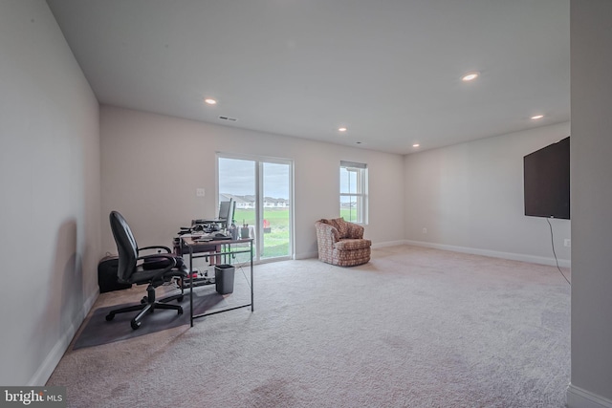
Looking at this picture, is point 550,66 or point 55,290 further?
point 550,66

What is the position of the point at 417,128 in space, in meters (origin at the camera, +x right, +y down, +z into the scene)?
(2.07, -1.40, 4.63)

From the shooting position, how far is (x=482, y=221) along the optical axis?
17.8ft

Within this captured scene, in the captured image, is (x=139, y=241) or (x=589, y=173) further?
(x=139, y=241)

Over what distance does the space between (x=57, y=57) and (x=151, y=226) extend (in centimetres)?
238

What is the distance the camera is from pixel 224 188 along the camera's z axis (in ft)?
14.5

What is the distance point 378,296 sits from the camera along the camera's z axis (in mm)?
3102

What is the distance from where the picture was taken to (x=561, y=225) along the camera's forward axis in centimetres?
441

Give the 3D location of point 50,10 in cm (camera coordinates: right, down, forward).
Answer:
(-183, -139, 179)

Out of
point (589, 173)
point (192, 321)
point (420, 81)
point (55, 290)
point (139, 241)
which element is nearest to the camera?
point (589, 173)

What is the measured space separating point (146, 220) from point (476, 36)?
447 cm

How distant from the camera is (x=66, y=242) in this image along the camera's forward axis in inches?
83.4

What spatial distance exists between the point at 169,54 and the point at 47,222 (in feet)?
5.64

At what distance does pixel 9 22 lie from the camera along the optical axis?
132 centimetres

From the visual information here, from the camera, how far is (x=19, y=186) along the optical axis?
4.57ft

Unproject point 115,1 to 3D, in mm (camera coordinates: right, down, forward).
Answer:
(-1312, -1395, 1714)

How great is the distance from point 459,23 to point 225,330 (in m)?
3.24

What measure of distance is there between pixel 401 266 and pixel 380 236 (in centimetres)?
202

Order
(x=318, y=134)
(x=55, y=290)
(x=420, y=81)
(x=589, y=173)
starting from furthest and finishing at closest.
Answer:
(x=318, y=134) > (x=420, y=81) > (x=55, y=290) > (x=589, y=173)

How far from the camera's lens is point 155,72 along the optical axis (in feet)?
8.60

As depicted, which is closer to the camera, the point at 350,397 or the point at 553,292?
the point at 350,397

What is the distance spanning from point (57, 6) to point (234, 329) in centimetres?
285

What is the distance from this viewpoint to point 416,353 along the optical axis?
6.32 ft
